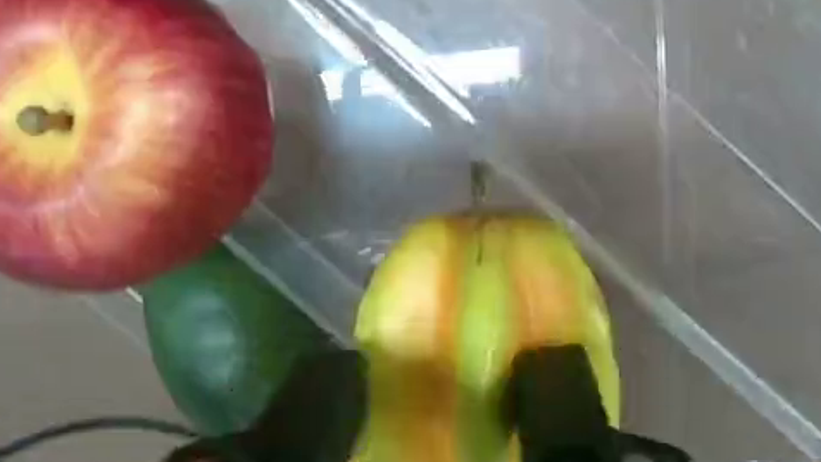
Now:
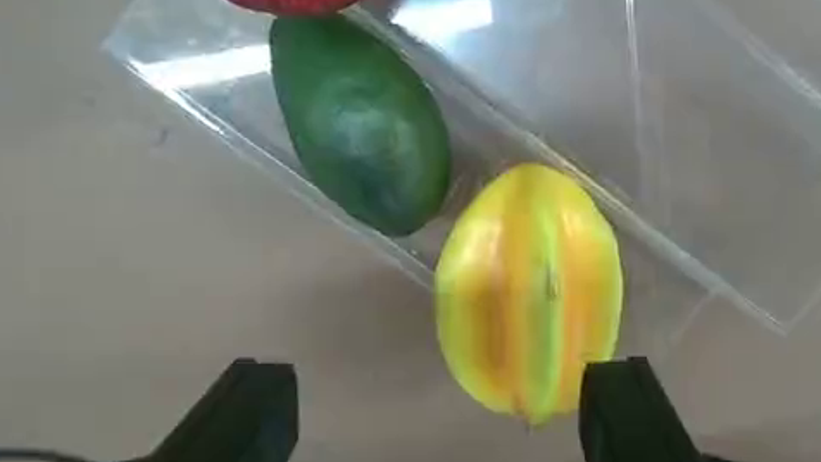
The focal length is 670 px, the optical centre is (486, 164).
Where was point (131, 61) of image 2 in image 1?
hidden
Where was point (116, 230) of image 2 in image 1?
[6, 381]
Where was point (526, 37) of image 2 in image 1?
hidden
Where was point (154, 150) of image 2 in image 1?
[53, 306]
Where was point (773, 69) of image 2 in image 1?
[702, 282]
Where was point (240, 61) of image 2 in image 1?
hidden
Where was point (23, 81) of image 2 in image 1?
out of view
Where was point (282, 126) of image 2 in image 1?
hidden
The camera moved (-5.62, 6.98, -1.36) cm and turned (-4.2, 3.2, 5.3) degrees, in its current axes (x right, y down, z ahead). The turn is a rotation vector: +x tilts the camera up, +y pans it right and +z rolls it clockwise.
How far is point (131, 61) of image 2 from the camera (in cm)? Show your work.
Match in image 1: hidden, so can't triangulate
Depth ≈ 31.2 cm
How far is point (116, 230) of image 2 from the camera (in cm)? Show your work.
Match in image 1: (6, 381)
Lens distortion: small
Without the rotation = (6, 381) rotated by (4.2, -3.2, -5.3) degrees = (-20, 381)
Shift in y = 381 - 230 = 151 px
Pixels from centre = 381 - 164 = 217 px
Depth = (focal length · move down - pixels from centre · move ahead) / shift = (670 · 6.98 - 217 · (-1.36)) / 151 = (4676.6 - (-295.12)) / 151 = 4971.72 / 151 = 32.9 cm
